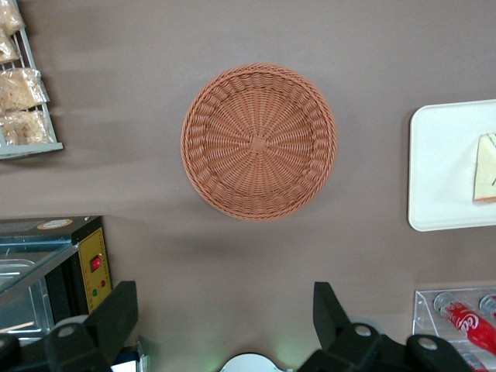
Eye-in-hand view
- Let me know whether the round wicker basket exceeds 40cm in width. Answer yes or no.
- no
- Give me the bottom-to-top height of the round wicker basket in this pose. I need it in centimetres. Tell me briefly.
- Its top is 6.0cm up.
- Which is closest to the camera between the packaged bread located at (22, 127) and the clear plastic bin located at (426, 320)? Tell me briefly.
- I'd say the packaged bread.
